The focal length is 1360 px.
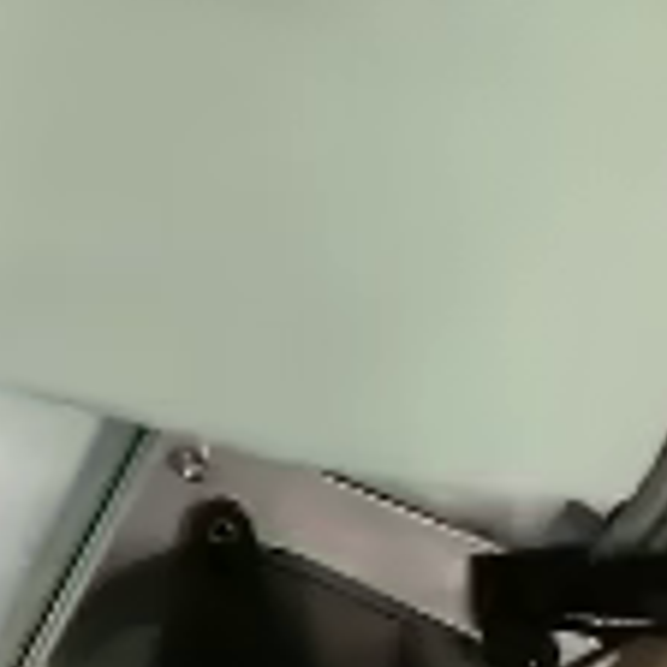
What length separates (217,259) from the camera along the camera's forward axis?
34.8 cm

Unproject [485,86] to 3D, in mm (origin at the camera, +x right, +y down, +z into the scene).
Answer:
(37, -61, 341)

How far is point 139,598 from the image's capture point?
41.4 cm

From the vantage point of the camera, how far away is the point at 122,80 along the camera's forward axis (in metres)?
0.328

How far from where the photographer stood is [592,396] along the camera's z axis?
1.246 ft

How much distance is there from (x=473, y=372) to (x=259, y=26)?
109 mm

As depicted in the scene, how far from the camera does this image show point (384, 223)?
35.0cm

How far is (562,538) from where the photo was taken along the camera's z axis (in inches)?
16.95

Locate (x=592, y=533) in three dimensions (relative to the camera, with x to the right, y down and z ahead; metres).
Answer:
(0.081, 0.062, 0.428)

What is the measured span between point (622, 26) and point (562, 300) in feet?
0.234

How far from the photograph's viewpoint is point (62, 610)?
416 millimetres

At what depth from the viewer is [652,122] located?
352mm

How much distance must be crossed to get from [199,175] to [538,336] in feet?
0.333

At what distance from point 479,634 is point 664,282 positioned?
13.2 centimetres

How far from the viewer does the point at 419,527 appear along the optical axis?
16.49 inches

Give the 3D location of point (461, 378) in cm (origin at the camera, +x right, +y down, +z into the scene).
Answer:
(3.5, 1.2, 37.1)

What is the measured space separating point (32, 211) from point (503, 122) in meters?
0.119

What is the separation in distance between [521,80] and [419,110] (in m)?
0.026
